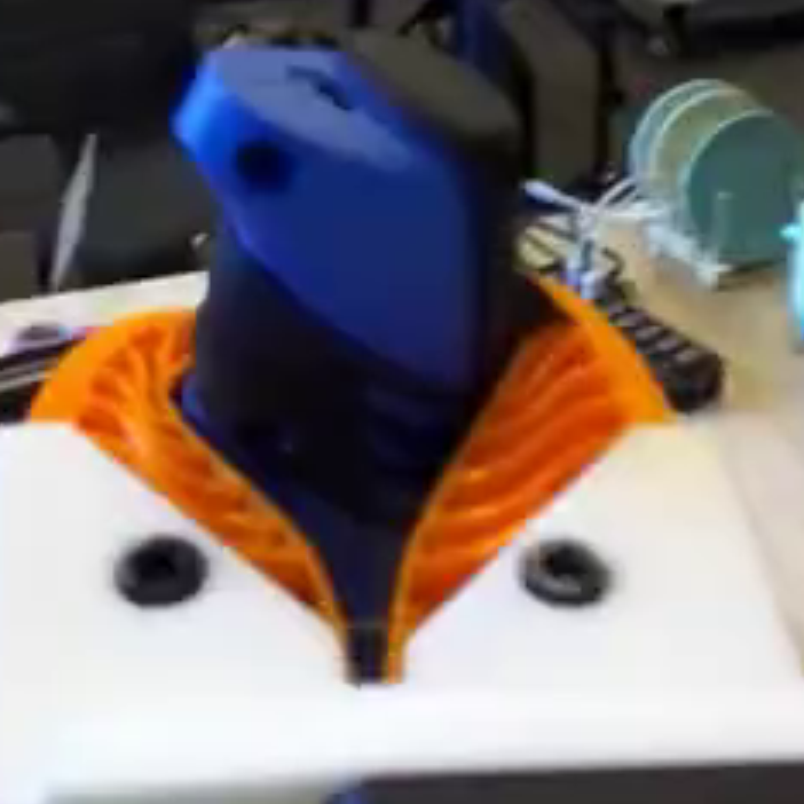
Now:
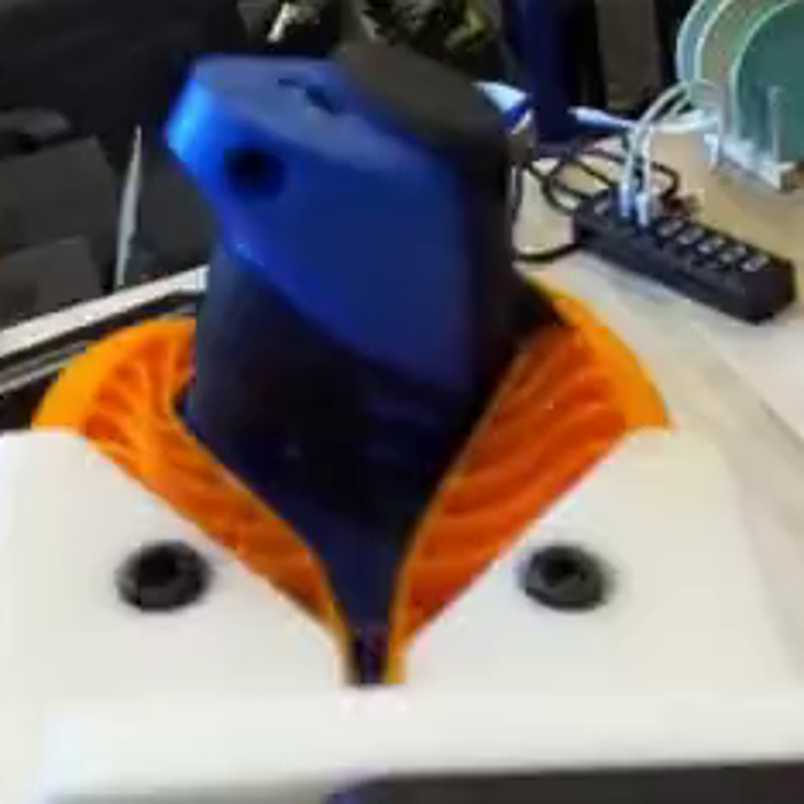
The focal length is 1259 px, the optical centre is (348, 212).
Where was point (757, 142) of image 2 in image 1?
[698, 241]
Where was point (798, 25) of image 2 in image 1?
[752, 137]
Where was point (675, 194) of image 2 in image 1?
[616, 278]
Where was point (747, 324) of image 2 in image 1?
[675, 413]
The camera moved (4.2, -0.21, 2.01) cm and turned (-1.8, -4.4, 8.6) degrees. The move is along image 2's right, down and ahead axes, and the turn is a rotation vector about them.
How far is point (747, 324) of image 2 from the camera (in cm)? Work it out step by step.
Match in image 1: (675, 413)
Lens distortion: small
With the camera's turn undone = (675, 413) rotated by (1.8, 4.4, -8.6) degrees = (803, 318)
Shift in x = 803 - 747 = 56 px
Pixels from centre = 803 - 348 = 455 px
Depth = (focal length * move right - pixels from centre * move ahead) / shift = (1259 * 4.2 - 455 * 2.01) / 56 = (5287.8 - 914.55) / 56 = 4373.25 / 56 = 78.1 cm
